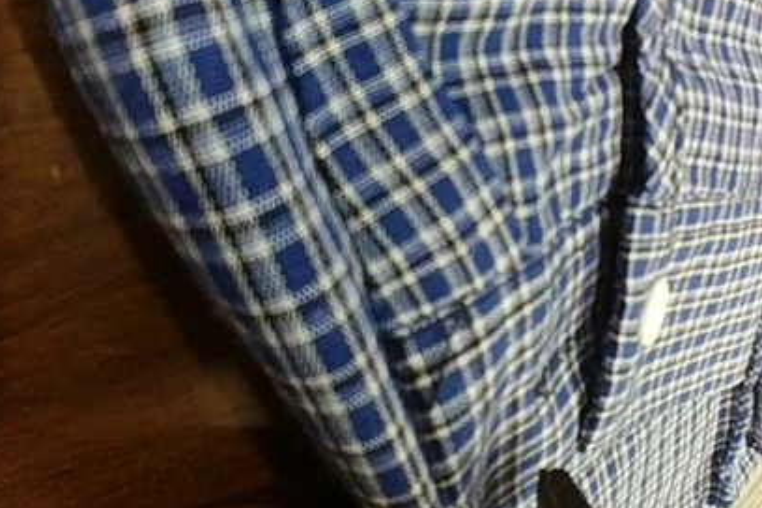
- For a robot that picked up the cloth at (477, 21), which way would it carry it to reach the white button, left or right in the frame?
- Right.
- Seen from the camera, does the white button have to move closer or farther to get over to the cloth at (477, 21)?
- Closer.
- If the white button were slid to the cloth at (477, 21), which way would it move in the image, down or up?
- Up.
